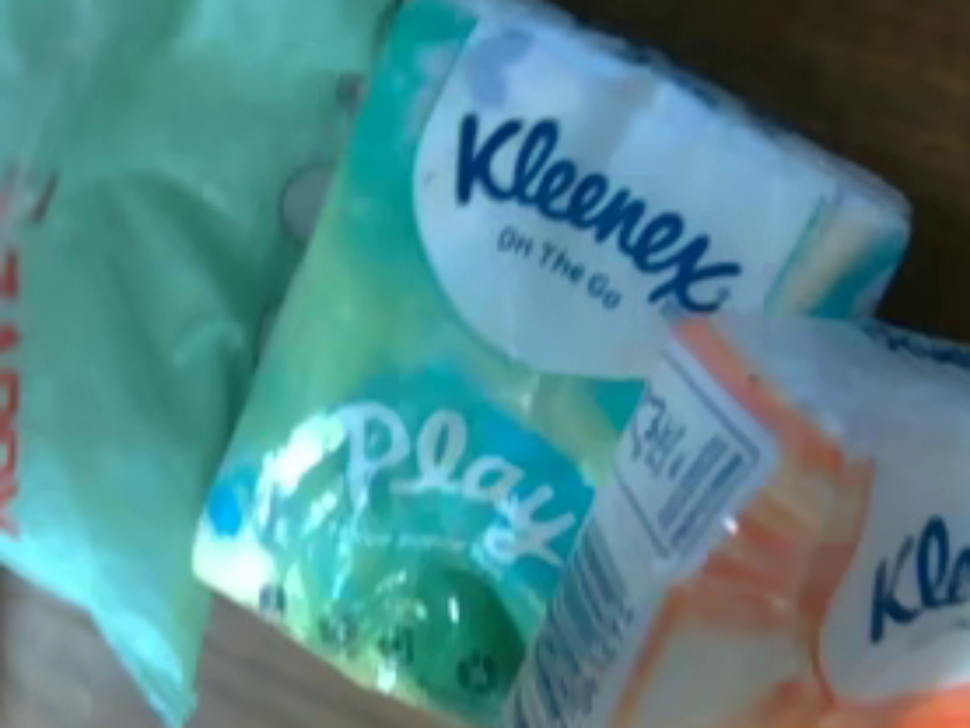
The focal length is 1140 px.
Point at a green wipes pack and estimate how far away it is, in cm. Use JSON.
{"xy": [576, 204], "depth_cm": 10.4}
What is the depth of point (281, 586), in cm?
12.6
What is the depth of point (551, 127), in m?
0.104
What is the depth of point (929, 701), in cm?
10.0
